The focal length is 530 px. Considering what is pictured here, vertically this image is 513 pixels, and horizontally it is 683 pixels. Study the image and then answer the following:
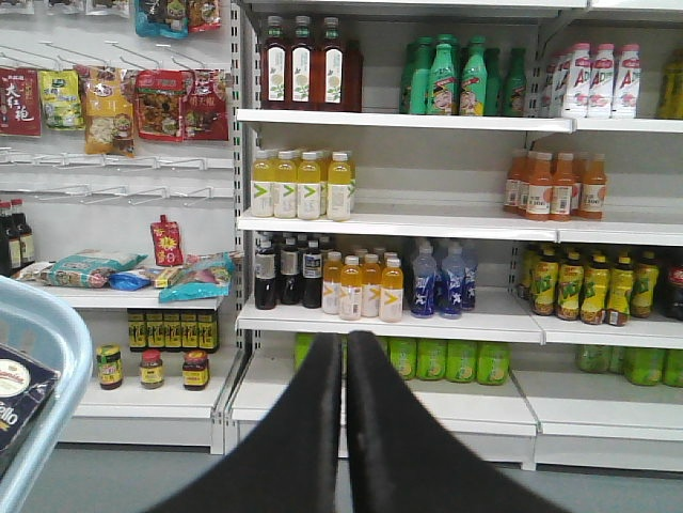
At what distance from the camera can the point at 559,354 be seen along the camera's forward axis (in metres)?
1.77

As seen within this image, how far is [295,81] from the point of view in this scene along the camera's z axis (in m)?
1.40

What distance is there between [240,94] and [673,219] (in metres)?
1.40

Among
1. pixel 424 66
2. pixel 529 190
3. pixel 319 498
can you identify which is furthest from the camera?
pixel 529 190

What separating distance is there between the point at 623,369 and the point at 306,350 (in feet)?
3.39

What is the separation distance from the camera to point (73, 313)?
1.085 ft

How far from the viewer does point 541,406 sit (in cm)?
159.0

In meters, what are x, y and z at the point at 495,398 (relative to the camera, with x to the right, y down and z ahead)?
(0.478, 0.486, 1.627)

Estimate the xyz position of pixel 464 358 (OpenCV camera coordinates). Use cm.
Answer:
(39.1, 37.3, 165.8)

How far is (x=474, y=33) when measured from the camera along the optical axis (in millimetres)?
1581

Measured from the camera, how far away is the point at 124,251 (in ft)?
5.94

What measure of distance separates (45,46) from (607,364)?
2059 millimetres

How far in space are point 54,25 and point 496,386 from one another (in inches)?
70.39

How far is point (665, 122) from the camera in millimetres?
1339

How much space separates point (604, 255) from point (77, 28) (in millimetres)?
1750

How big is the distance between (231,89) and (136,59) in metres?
0.32

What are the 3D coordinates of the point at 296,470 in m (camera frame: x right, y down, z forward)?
(-0.005, 0.029, 0.067)

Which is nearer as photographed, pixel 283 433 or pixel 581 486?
pixel 283 433

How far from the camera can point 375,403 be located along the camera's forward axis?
0.09m

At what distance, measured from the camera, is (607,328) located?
5.043 ft

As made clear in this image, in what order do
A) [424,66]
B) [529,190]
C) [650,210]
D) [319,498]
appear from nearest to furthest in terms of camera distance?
[319,498] < [424,66] < [529,190] < [650,210]

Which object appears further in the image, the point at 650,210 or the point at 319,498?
the point at 650,210

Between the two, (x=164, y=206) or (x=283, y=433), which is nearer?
(x=283, y=433)
